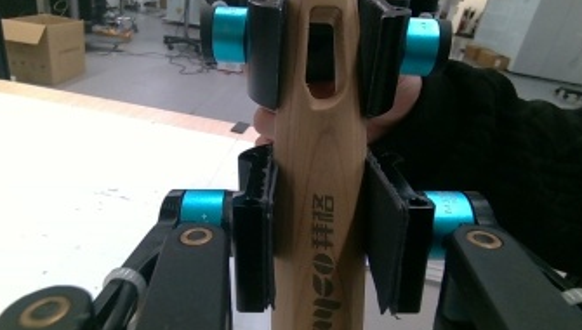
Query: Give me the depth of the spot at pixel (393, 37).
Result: Around 0.096 m.
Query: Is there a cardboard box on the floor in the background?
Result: Yes, at the upper left
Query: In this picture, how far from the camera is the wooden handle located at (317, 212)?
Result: Around 0.080 m.
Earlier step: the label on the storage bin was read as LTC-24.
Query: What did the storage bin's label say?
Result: LTC-24
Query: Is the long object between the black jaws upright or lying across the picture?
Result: It is upright in the picture.
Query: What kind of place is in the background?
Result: A lab or workshop
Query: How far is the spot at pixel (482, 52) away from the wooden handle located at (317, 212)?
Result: Around 4.905 m.
